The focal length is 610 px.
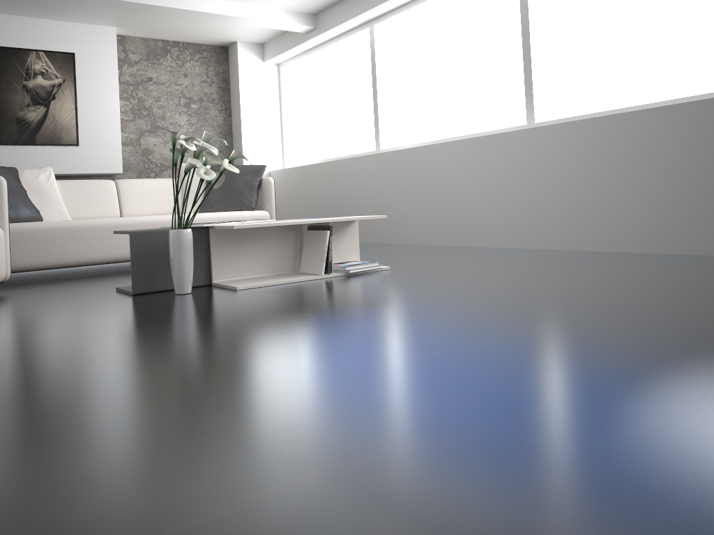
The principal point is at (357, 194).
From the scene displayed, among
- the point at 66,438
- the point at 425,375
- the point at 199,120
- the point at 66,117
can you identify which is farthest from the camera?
the point at 199,120

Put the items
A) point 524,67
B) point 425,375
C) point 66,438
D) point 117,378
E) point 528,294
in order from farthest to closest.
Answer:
point 524,67 → point 528,294 → point 117,378 → point 425,375 → point 66,438

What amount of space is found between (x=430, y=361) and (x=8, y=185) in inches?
152

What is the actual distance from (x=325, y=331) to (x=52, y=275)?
3.18 m

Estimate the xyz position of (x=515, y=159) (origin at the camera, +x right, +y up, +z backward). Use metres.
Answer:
(1.17, 0.26, -4.53)

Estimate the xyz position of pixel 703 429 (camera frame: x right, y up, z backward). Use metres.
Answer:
(0.55, -0.38, -0.98)

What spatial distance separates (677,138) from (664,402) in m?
2.84

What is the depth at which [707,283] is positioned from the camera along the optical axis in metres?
2.45

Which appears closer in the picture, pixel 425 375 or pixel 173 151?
pixel 425 375

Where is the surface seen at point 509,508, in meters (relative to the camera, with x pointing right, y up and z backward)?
(0.19, -0.39, -0.76)

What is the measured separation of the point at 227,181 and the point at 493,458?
463cm

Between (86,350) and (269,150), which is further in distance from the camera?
(269,150)

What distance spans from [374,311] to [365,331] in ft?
1.08

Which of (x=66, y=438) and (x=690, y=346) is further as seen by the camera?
(x=690, y=346)

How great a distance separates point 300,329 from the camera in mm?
1953

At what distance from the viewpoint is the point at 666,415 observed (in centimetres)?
104

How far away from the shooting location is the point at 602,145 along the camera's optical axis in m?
3.94

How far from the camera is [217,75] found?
780 cm

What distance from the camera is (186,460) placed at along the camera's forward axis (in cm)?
96

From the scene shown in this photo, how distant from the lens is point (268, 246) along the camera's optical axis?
3413mm

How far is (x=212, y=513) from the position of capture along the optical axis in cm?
79

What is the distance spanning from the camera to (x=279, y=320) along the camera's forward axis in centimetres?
212

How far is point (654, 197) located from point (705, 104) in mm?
603
